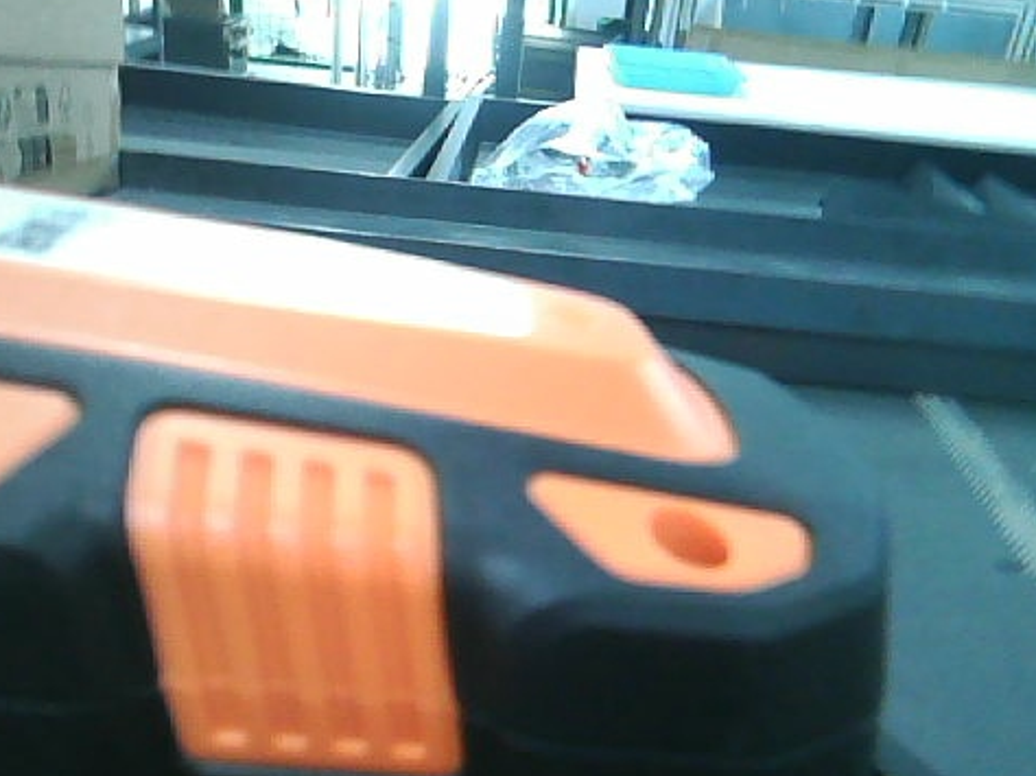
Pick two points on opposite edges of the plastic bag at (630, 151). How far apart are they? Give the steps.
Real span ~ 28.5 cm
Opposite edges: (505, 138), (709, 160)
Span in pixels = sqrt((709 - 505)**2 + (160 - 138)**2) = 205 px
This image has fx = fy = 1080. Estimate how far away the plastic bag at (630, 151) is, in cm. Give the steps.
Depth = focal length * real span / span in pixels = 1080 * 28.5 / 205 = 150.1 cm
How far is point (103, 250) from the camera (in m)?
0.086
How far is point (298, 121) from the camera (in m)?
1.709
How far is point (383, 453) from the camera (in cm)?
7.3
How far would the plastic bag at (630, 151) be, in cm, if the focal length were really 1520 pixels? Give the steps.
Depth = focal length * real span / span in pixels = 1520 * 28.5 / 205 = 211.3 cm
